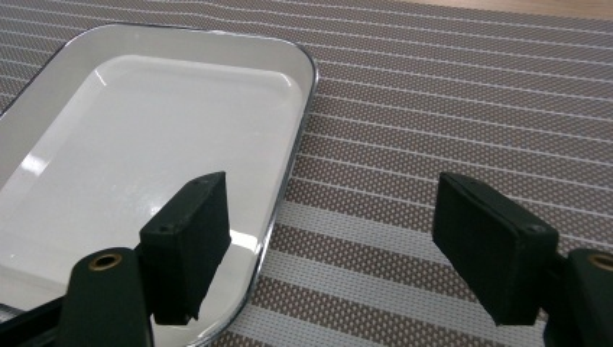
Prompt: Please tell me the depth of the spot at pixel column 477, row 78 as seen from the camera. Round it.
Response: Close to 17 cm.

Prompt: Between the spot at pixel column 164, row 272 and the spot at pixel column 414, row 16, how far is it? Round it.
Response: Around 20 cm.

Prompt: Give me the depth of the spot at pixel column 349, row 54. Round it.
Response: The camera is 18 cm from the spot at pixel column 349, row 54.

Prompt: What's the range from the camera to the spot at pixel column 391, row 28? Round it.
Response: The depth is 19 cm.

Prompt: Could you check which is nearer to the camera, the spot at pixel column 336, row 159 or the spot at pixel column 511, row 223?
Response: The spot at pixel column 511, row 223 is closer to the camera.

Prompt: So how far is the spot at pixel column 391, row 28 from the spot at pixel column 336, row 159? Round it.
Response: Looks like 10 cm.

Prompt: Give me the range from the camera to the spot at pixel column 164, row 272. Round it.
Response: Somewhere near 7 cm.

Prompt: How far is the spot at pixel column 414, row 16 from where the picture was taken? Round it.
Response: Roughly 19 cm from the viewpoint.

